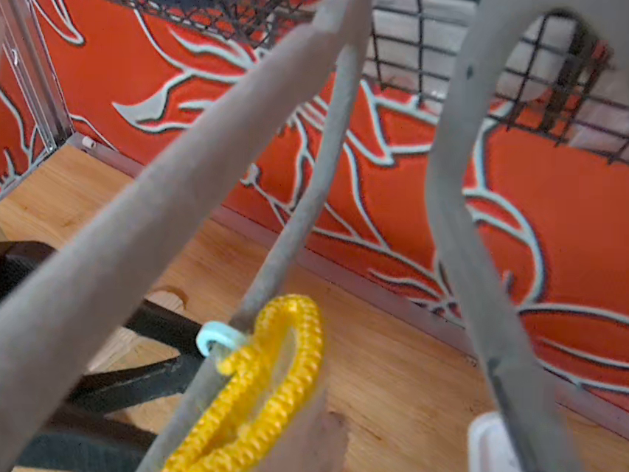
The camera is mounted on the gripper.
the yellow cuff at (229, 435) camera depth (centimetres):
9.3
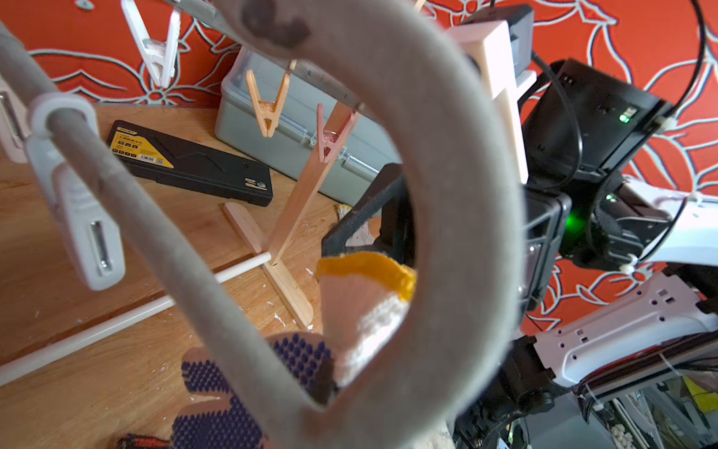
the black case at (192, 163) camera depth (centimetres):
46.2
